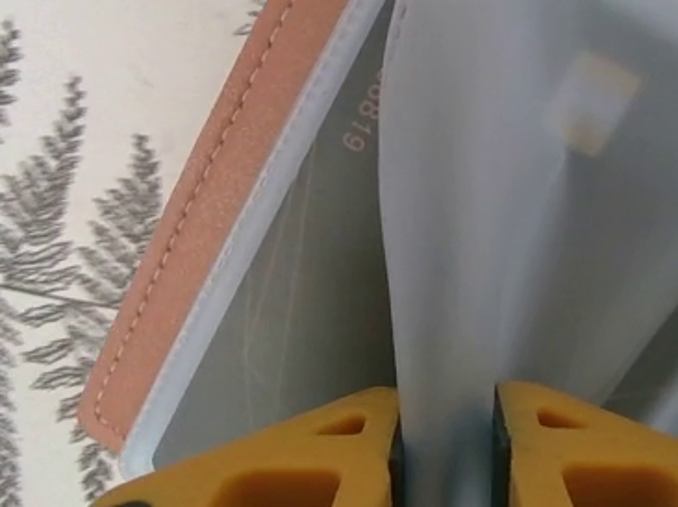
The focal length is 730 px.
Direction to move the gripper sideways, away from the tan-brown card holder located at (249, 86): right.
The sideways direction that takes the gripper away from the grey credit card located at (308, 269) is right.
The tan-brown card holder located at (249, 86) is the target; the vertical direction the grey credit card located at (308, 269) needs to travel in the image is up.
